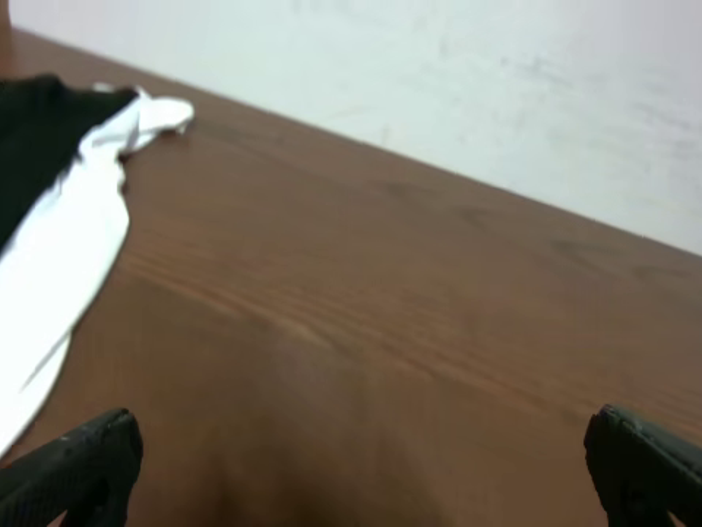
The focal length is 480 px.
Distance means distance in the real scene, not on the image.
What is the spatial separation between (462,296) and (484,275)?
0.047 meters

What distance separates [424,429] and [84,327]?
207 mm

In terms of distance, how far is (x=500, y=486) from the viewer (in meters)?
0.261

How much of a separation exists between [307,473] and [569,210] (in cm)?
49.8

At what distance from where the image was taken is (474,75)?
537mm

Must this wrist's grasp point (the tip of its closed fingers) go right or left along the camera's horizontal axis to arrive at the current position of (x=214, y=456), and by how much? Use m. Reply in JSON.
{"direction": "left", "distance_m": 0.070}

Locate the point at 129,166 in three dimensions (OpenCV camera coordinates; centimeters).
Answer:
(-19.6, -8.6, 42.5)

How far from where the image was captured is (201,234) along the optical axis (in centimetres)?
37.3

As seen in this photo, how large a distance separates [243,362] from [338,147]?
1.147 ft

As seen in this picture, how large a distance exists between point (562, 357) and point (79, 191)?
0.389 metres

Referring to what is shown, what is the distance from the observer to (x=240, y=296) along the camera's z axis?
33.0 cm

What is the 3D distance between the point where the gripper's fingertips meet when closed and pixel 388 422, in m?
0.192

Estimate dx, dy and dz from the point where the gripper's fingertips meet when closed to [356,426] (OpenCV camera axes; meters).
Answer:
(0.001, 0.059, 0.175)

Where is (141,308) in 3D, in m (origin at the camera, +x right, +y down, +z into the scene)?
(-0.131, 0.028, 0.300)

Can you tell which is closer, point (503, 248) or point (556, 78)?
point (503, 248)

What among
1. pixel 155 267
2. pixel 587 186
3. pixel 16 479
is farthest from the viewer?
pixel 587 186

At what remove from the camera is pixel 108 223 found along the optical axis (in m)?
0.345

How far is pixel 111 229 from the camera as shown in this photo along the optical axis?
1.120ft

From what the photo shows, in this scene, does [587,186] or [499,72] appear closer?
[499,72]

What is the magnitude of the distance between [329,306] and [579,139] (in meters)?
0.394

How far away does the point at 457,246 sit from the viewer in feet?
1.499

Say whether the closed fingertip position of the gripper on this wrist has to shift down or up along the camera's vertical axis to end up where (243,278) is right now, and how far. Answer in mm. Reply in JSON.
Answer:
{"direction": "up", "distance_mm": 23}

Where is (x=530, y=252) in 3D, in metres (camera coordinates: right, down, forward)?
(0.185, -0.011, 0.483)

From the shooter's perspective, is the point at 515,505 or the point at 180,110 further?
the point at 180,110

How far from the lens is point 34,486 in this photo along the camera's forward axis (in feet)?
0.219

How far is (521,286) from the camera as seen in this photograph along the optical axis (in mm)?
430

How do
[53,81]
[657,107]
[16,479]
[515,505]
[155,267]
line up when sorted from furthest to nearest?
[657,107], [53,81], [155,267], [515,505], [16,479]
